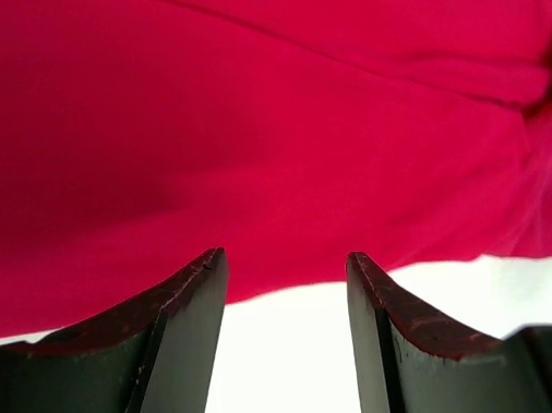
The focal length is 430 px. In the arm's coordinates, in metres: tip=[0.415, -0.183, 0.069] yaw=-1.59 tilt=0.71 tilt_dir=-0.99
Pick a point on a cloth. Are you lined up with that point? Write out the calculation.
Cloth: pixel (302, 107)
Spot straight below the gripper: (223, 205)
Offset right in the image: about 0.038 m
Offset up in the image: about 0.038 m
Image right, in the arm's axes = (cos(yaw), sin(yaw)) = (cos(-1.59), sin(-1.59)) = (-0.019, -1.000)
Image up, in the arm's axes = (-sin(yaw), cos(yaw)) = (1.000, -0.019)
Move = offset right * image right + offset up * image up = 0.038 * (-0.019, -1.000) + 0.038 * (1.000, -0.019) = (0.037, -0.039) m
Goal = tip + move = (0.415, -0.183) + (0.037, -0.039) = (0.452, -0.222) m
Length of the move = sqrt(0.037^2 + (-0.039)^2) = 0.054 m
Lined up (within 0.02 m)? 0.054 >= 0.02, so no
